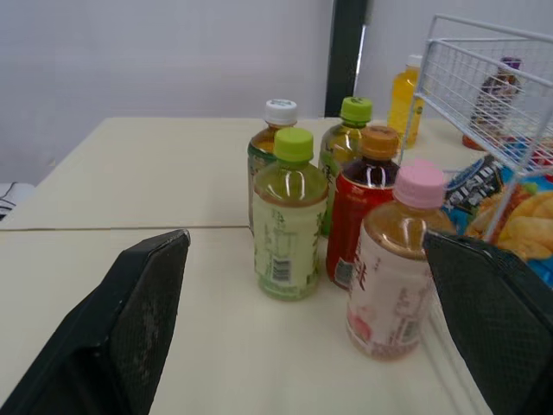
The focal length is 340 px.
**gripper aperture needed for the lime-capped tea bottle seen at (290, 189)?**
58 mm

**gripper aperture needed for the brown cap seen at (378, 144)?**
29 mm

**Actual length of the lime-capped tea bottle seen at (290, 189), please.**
157 mm

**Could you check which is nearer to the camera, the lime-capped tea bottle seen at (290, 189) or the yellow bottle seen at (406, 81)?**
the lime-capped tea bottle

